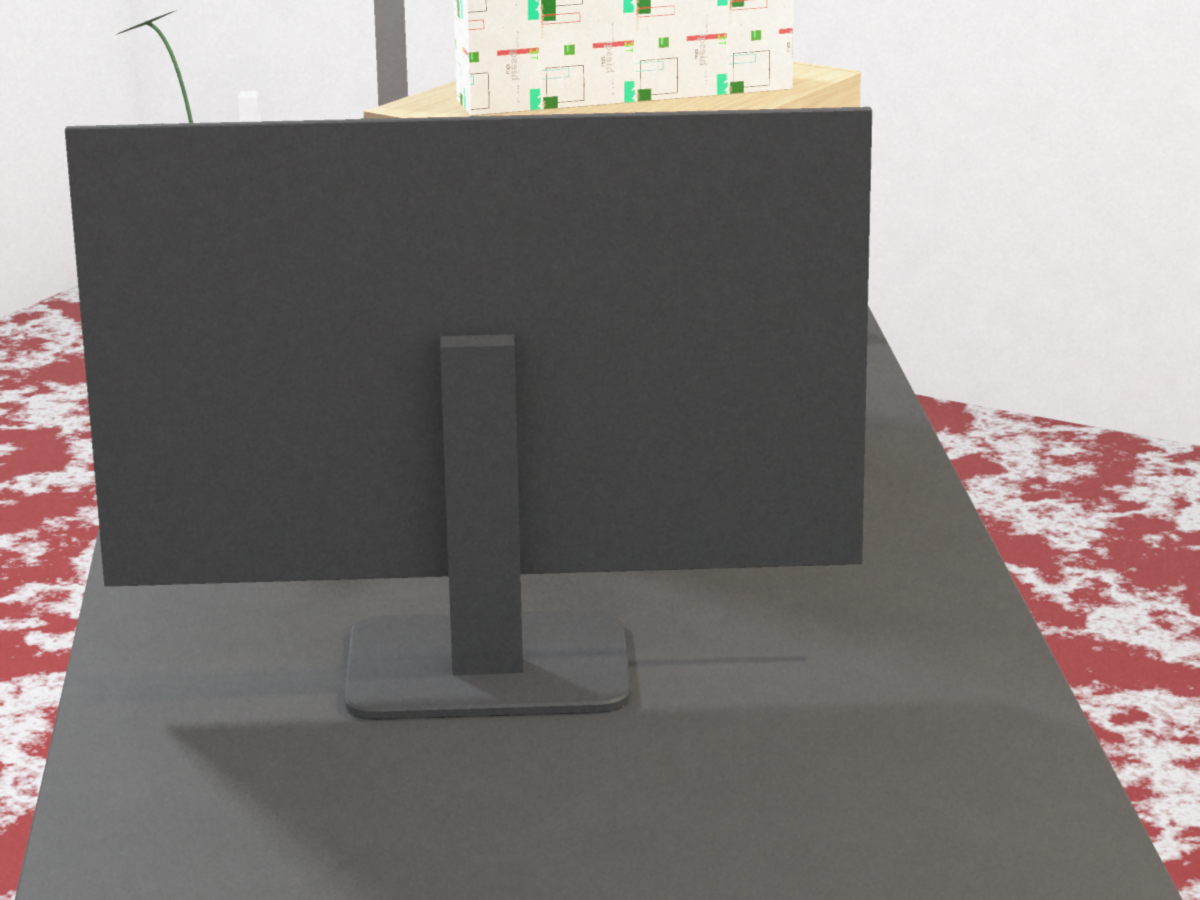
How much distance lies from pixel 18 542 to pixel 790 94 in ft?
8.633

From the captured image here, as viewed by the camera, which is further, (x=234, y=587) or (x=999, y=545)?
(x=999, y=545)

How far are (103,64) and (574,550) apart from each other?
4110mm

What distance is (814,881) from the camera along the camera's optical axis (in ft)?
6.171

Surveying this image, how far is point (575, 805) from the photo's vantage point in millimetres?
1984

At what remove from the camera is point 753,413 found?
2118mm

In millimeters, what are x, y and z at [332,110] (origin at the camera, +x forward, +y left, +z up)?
(5871, 565, 717)

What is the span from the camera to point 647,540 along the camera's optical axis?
2.153 meters

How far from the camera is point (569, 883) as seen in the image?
1.883 meters

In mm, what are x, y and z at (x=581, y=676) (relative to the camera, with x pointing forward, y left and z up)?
(2154, 14, -176)

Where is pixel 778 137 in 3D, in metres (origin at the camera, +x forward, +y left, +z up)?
(2.039, -0.131, 0.229)

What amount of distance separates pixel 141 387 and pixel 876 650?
0.614 metres

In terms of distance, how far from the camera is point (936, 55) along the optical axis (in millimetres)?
5114

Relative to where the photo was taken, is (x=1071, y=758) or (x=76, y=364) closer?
(x=1071, y=758)

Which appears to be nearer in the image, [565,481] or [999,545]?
[565,481]

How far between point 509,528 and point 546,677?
0.125 m

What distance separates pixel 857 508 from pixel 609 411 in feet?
0.687

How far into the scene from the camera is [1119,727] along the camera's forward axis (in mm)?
4066

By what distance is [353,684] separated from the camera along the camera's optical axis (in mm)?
2147

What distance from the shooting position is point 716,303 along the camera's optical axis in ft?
6.838

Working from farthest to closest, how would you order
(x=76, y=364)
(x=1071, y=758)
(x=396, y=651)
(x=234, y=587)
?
(x=76, y=364) → (x=234, y=587) → (x=396, y=651) → (x=1071, y=758)

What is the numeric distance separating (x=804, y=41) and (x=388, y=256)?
3.290 metres

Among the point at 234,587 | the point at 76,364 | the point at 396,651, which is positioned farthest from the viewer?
the point at 76,364
